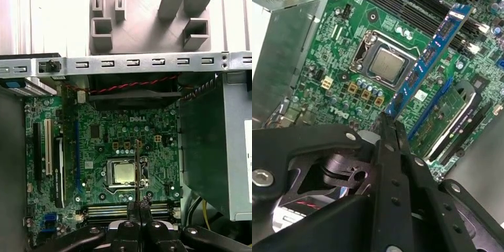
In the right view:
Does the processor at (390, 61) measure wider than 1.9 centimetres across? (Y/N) Y
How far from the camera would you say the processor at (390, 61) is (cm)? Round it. 30
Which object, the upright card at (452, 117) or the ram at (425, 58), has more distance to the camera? upright card
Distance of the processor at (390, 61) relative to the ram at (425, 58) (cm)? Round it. 13
